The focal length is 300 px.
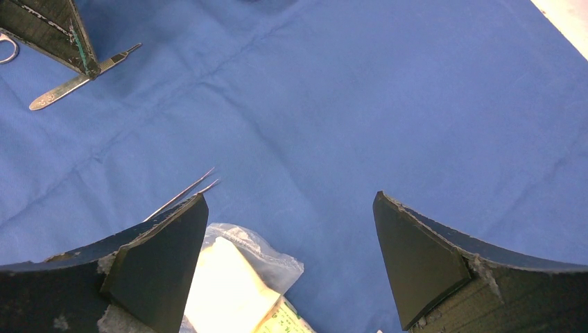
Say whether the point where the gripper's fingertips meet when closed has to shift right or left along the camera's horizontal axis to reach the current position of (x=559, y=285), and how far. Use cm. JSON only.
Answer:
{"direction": "right", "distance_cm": 4.3}

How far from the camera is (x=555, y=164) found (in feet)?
1.15

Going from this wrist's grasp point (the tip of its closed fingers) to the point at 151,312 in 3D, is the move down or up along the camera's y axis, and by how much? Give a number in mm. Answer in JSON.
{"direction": "down", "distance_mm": 28}

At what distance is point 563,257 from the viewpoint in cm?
33.1

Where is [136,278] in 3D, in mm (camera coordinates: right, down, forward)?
(-43, 31, 82)

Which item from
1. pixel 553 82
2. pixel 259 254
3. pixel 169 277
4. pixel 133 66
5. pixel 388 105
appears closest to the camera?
pixel 169 277

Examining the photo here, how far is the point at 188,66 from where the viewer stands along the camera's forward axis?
31.3 cm

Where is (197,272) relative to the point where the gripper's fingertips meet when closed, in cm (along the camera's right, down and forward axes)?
(-8.2, 7.6, 11.4)

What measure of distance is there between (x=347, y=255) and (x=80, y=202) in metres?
0.26

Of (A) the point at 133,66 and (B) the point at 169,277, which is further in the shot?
(A) the point at 133,66

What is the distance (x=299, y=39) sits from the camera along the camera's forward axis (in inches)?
13.26

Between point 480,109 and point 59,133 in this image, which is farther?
point 480,109

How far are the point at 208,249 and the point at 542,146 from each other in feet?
1.30

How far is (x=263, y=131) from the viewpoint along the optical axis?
31.1cm

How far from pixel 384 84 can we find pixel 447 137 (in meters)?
0.09

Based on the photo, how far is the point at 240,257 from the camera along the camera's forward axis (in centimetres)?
27.1

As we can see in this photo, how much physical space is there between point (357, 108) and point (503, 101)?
18.5cm

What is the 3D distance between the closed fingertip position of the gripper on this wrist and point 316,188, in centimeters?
16.0

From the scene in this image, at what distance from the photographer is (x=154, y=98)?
0.30m

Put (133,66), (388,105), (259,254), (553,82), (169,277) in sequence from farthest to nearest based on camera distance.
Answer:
(553,82), (388,105), (133,66), (259,254), (169,277)

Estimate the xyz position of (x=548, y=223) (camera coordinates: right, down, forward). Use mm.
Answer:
(290, 63, 336)

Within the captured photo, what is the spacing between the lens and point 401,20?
0.36m

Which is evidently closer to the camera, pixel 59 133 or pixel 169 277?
pixel 169 277

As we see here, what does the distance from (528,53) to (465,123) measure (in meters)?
0.14

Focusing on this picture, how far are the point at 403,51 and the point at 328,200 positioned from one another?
20.1 cm

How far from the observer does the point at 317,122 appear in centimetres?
32.1

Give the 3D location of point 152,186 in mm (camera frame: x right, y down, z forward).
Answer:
(-134, 19, 286)
